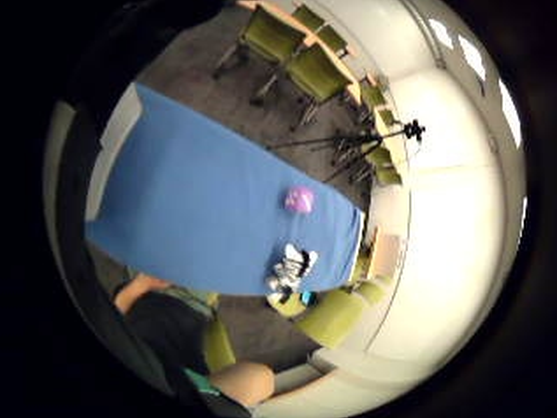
* **the point at (325, 287) camera range:** 475 mm
* **distance from the point at (208, 130) to the point at (190, 180):** 138 mm
* **the point at (250, 317) or the point at (220, 223) nearer camera:** The point at (220, 223)
* **distance camera to the point at (208, 130):** 287 mm
